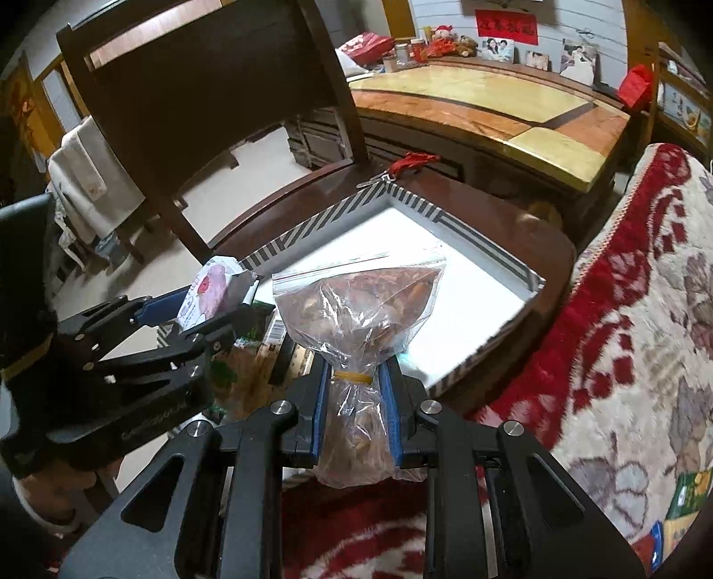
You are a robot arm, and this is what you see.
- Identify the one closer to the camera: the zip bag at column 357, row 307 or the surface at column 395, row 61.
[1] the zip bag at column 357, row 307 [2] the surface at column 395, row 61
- [1] the zip bag at column 357, row 307
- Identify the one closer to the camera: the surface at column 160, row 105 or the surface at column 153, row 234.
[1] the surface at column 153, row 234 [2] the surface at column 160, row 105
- [2] the surface at column 160, row 105
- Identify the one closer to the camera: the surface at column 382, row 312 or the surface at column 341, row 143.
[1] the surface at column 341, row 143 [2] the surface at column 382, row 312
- [2] the surface at column 382, row 312
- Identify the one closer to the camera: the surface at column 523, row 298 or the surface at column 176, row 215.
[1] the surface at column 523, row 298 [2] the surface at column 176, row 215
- [1] the surface at column 523, row 298
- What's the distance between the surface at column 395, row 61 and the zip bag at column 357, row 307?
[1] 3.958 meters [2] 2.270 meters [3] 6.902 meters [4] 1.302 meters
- [4] 1.302 meters
